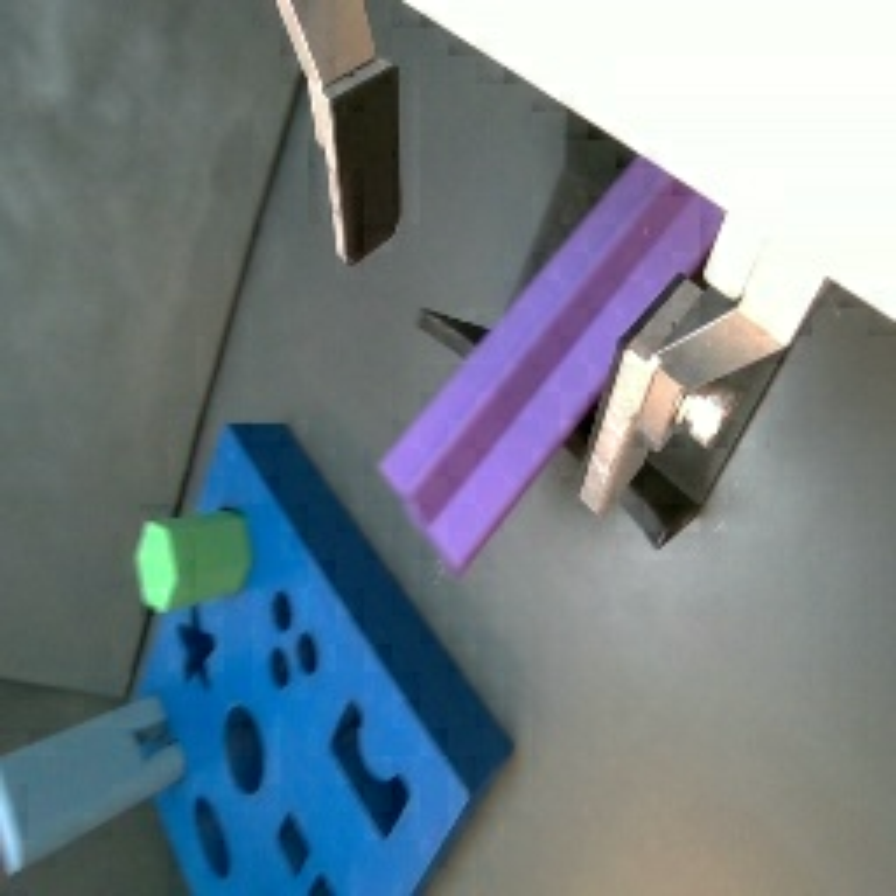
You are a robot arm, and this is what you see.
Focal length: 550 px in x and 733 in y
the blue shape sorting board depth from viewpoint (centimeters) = 30.8
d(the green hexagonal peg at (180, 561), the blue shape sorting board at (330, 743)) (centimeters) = 11.4
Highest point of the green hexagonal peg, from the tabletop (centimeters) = 10.0
